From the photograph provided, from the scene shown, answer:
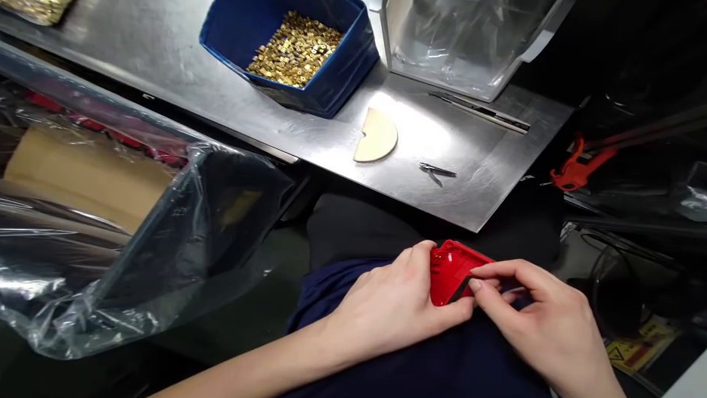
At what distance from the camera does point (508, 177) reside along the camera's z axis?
324 millimetres

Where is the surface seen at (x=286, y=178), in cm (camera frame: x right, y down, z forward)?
(-10.9, -4.4, 46.6)

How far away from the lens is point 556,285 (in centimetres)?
15.0

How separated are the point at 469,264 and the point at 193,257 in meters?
0.343

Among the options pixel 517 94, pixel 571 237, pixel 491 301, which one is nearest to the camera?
pixel 491 301

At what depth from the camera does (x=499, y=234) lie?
0.380 m

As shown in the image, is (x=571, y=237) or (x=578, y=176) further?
(x=571, y=237)

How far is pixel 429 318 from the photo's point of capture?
0.189 metres

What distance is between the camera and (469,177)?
340 mm

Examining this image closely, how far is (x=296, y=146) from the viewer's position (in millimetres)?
407

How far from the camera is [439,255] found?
281 mm

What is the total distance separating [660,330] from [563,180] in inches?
48.99

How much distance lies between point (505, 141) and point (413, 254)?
26.8 centimetres

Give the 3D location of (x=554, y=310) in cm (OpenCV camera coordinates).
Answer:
(14.8, 11.1, 14.2)

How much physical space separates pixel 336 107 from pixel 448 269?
1.091 ft

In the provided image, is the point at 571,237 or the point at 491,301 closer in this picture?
the point at 491,301

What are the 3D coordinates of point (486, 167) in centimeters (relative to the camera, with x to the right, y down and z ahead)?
(20.1, -6.4, 33.3)

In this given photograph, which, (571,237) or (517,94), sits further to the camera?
(571,237)

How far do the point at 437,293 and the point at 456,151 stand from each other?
26.7 cm

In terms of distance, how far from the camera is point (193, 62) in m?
0.448

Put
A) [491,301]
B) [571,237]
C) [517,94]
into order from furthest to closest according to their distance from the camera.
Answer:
[571,237] > [517,94] > [491,301]

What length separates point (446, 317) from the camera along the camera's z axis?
191 mm

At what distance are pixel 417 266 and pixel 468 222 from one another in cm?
16.6
